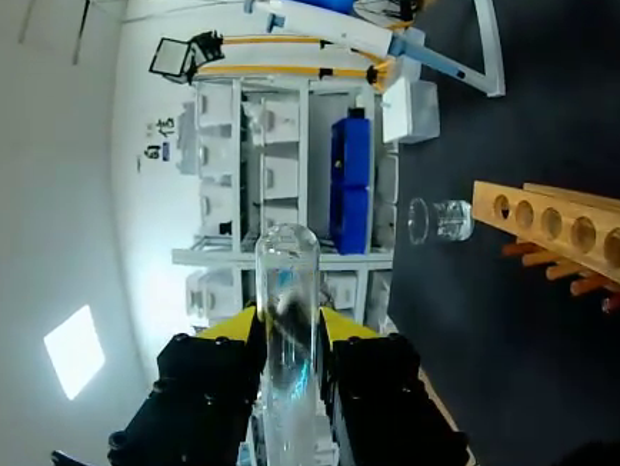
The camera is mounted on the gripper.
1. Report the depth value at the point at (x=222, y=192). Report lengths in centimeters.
Roughly 188.7 cm from the viewpoint.
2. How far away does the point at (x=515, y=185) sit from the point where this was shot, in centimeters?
28.9 cm.
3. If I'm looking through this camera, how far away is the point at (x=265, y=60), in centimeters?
Estimated at 204.3 cm.
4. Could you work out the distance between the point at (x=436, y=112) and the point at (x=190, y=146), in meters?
roughly 2.152 m
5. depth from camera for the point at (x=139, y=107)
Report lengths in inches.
I'd estimate 82.7 in.
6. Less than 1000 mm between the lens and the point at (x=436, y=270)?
Yes
